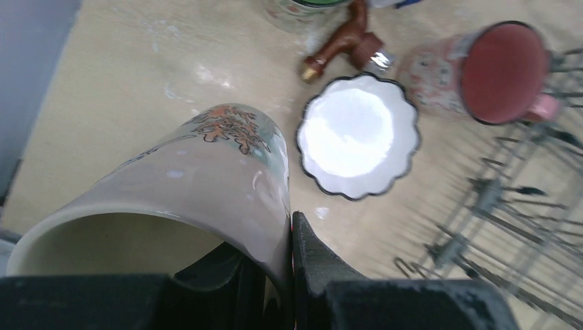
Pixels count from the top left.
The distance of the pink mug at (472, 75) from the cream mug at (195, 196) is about 0.25 m.
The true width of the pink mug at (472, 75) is 0.08 m.
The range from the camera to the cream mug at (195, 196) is 0.10 m.
